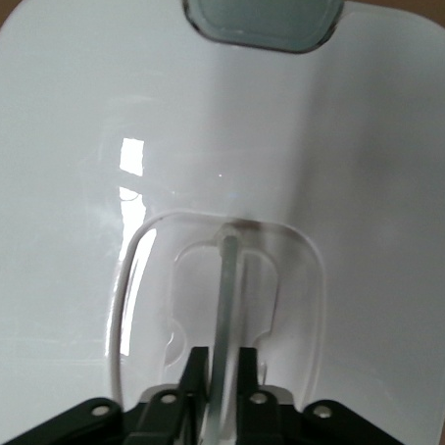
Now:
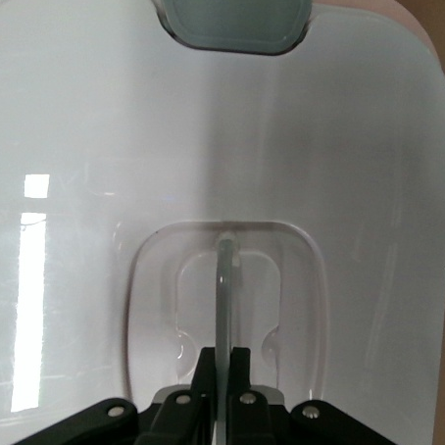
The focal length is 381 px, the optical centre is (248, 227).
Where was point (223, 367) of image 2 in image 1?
on the gripper
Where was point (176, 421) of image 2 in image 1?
on the gripper
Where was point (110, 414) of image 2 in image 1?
on the gripper
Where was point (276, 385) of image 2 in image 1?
hidden
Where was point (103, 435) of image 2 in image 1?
on the gripper
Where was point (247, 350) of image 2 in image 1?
on the gripper
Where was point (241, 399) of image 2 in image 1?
on the gripper
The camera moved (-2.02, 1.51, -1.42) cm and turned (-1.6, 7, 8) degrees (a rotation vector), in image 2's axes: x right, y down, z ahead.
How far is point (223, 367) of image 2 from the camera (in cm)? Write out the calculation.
Same point in image 1: it moves with the camera, so can't triangulate
Depth by eye ~ 14.9 cm
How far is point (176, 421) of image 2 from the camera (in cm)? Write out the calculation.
Same point in image 1: it moves with the camera, so can't triangulate
Depth by eye ~ 10.5 cm
